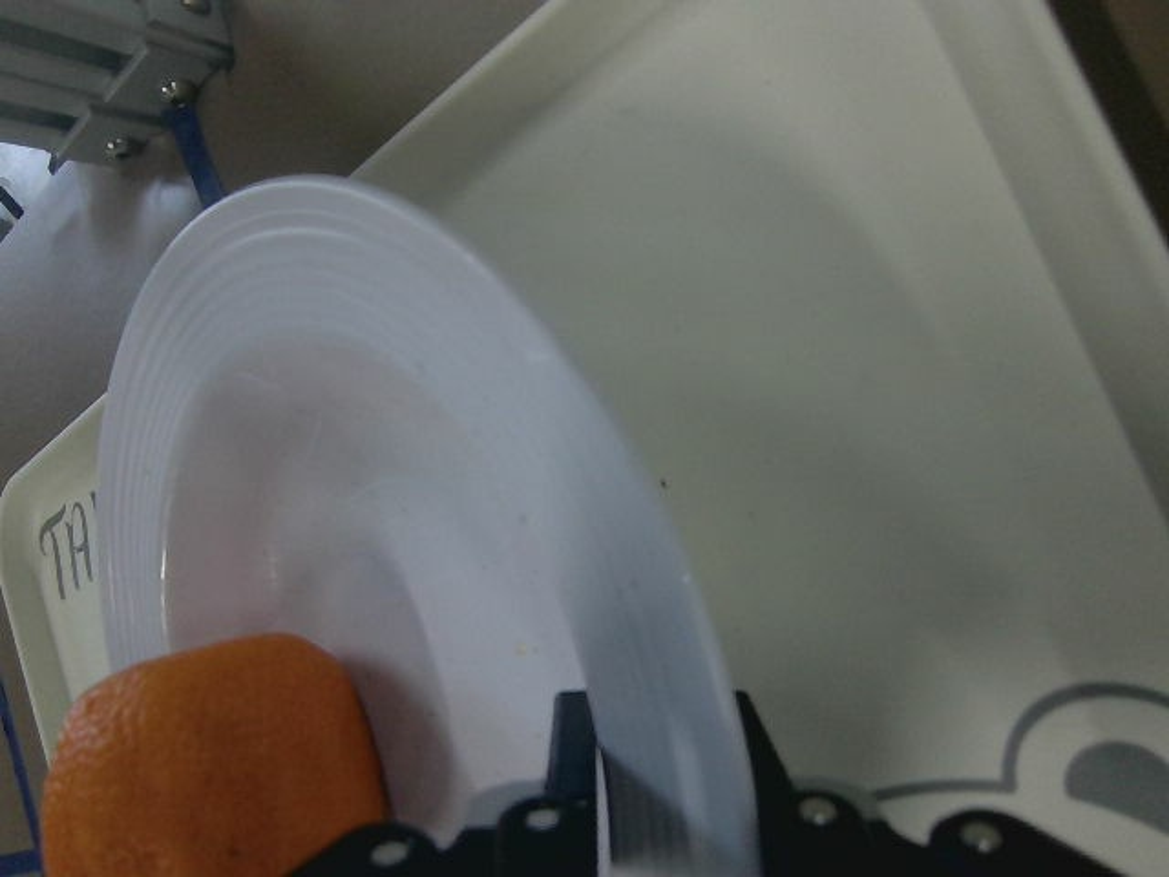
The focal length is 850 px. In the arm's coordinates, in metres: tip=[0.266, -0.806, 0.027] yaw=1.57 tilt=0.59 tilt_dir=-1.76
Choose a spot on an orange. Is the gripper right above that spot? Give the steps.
Orange: pixel (221, 759)
Where the gripper would land: (709, 706)
Error right in the picture: about -0.091 m
Error up in the picture: about -0.010 m
Picture right, in the arm's axes = (cos(yaw), sin(yaw)) = (cos(1.57), sin(1.57)) = (0.001, 1.000)
Picture up, in the arm's axes = (-sin(yaw), cos(yaw)) = (-1.000, 0.001)
Move = error right * picture right + error up * picture up = -0.091 * (0.001, 1.000) + (-0.010) * (-1.000, 0.001) = (0.010, -0.091) m
New position = tip + move = (0.266, -0.806) + (0.010, -0.091) = (0.276, -0.897) m
Length of the move = sqrt(0.010^2 + (-0.091)^2) = 0.092 m
Lined up (within 0.02 m)? 0.092 >= 0.02, so no
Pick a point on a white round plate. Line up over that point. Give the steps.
White round plate: pixel (358, 457)
Where the gripper would land: (709, 706)
Error right in the picture: about -0.084 m
Error up in the picture: about 0.055 m
Picture right, in the arm's axes = (cos(yaw), sin(yaw)) = (cos(1.57), sin(1.57)) = (0.001, 1.000)
Picture up, in the arm's axes = (-sin(yaw), cos(yaw)) = (-1.000, 0.001)
Move = error right * picture right + error up * picture up = -0.084 * (0.001, 1.000) + 0.055 * (-1.000, 0.001) = (-0.055, -0.084) m
New position = tip + move = (0.266, -0.806) + (-0.055, -0.084) = (0.211, -0.890) m
Length of the move = sqrt((-0.055)^2 + (-0.084)^2) = 0.100 m
Lined up before moving (within 0.02 m)? 0.100 >= 0.02, so no
